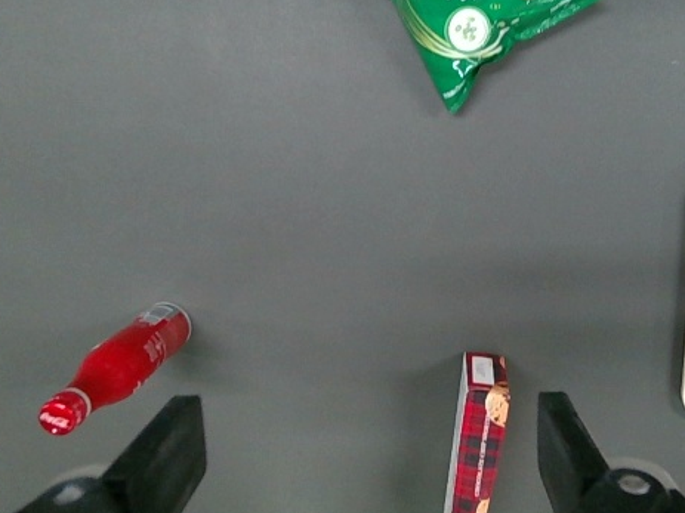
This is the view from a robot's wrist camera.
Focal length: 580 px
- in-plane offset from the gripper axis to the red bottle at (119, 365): 22.6 cm left, 12.5 cm down.
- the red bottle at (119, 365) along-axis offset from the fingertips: 29.3 cm.
